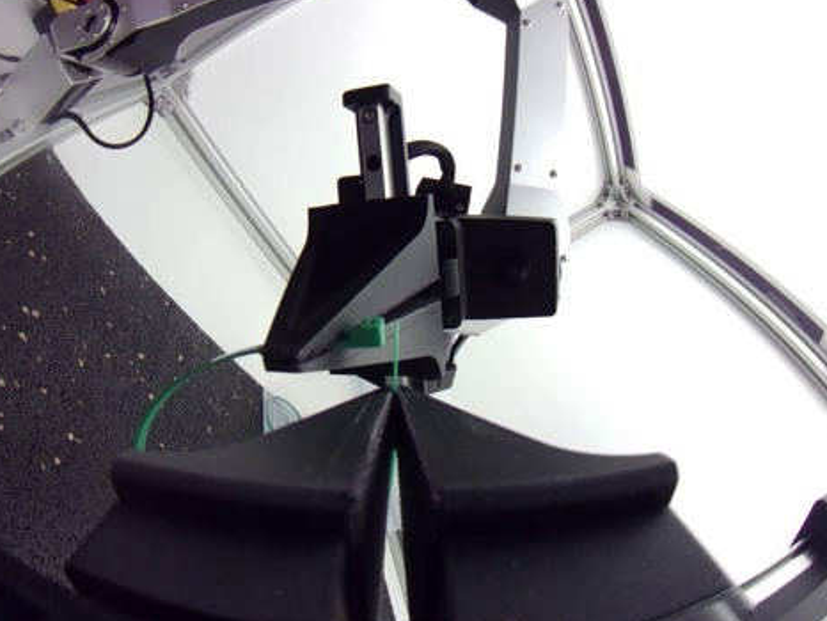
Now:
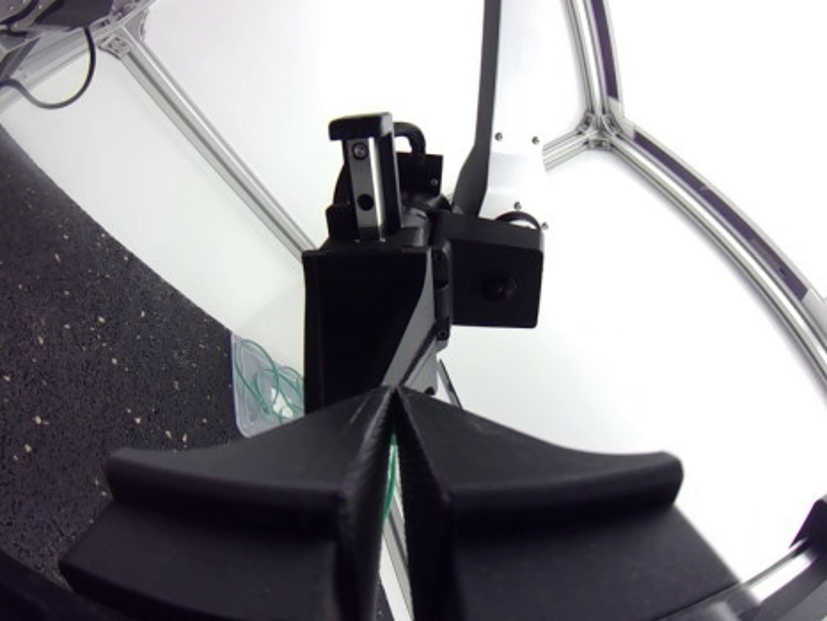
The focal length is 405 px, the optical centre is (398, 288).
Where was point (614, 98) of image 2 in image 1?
[631, 168]
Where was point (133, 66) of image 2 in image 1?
[176, 125]
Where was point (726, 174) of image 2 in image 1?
[740, 231]
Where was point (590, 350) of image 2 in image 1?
[614, 414]
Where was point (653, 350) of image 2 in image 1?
[677, 409]
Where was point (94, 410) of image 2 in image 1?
[128, 439]
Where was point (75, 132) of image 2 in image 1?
[122, 178]
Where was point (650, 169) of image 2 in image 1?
[667, 235]
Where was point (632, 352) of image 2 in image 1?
[656, 413]
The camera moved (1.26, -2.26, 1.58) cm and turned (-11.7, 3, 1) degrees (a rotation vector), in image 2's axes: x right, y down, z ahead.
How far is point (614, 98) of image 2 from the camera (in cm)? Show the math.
In image 1: (631, 168)
Lens distortion: too large to triangulate
Depth ≈ 74.5 cm
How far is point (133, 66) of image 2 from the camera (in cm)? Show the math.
In image 1: (176, 125)
Lens distortion: too large to triangulate
Depth ≈ 46.1 cm
